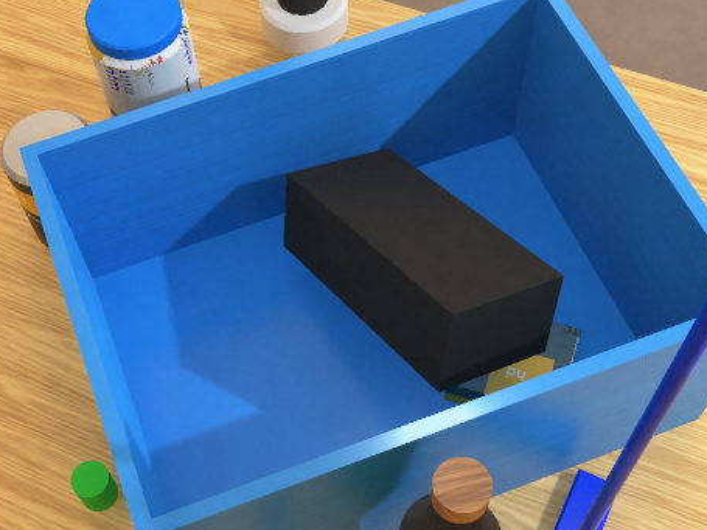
(1) Is the jar at column 140, row 44 less than 60 cm away from where the picture was taken?
Solution: nope
(2) Report the depth value at the box at column 420, row 266.
Solution: 71.6 cm
(3) What's the distance from my viewpoint to the point at column 403, row 509?
Solution: 71.1 cm
(4) Quick one: depth of the point at column 479, row 140?
Solution: 92.3 cm
